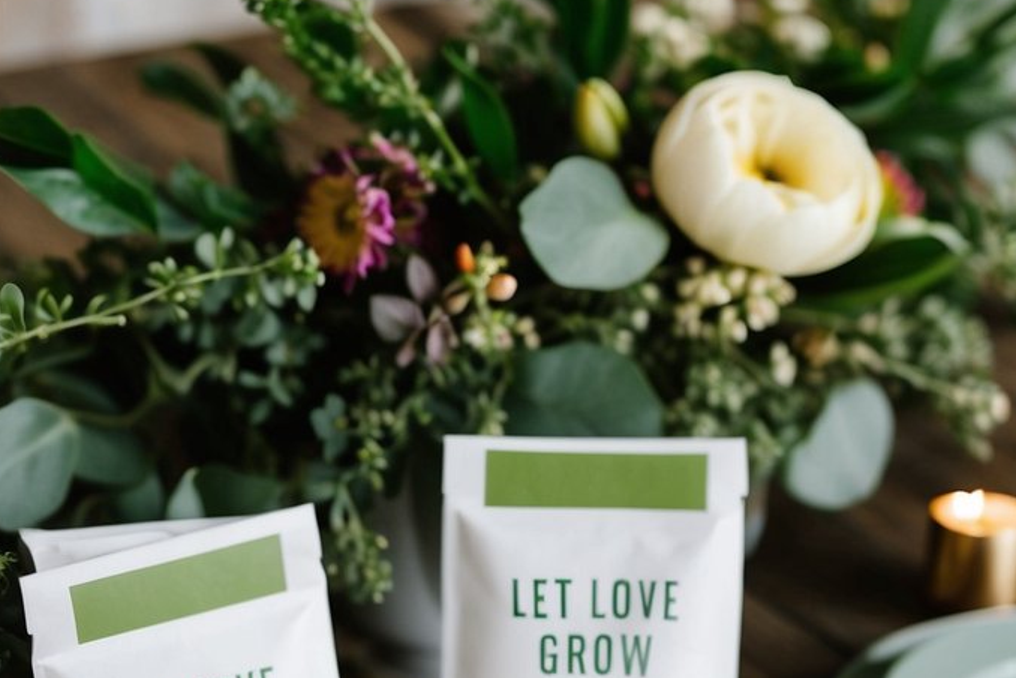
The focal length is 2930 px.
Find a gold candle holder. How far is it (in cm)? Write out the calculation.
Pixel: (979, 549)
Edges: (970, 609), (988, 491)
Apparent size = sqrt((988 - 970)^2 + (609 - 491)^2) = 119 px
Physical size ≈ 4.2 cm
Distance from the camera = focal length * physical size / apparent size = 2930 * 4.2 / 119 = 103.4 cm
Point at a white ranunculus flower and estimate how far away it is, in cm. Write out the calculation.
Pixel: (767, 174)
Edges: (663, 123), (872, 228)
Apparent size = sqrt((872 - 663)^2 + (228 - 123)^2) = 234 px
Physical size ≈ 7.4 cm
Distance from the camera = focal length * physical size / apparent size = 2930 * 7.4 / 234 = 92.7 cm
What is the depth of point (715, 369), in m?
0.948
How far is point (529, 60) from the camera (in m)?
1.033
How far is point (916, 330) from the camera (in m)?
1.042
